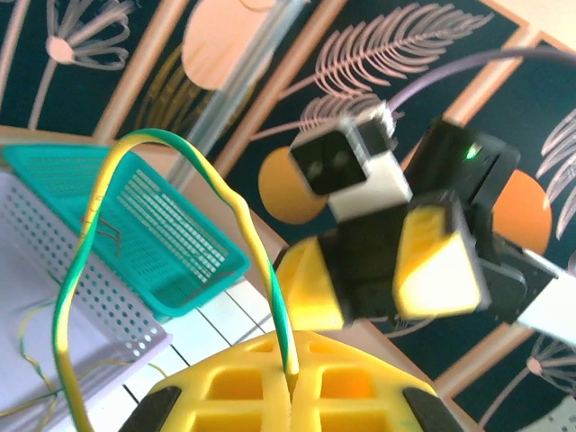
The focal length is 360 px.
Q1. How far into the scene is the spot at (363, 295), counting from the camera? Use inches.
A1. 9.1in, roughly.

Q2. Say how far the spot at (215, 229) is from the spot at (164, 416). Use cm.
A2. Just about 63.9cm.

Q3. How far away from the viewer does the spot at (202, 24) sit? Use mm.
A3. That's 655mm.

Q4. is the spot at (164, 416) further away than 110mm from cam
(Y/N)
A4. N

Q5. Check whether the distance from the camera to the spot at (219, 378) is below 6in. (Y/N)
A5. Y

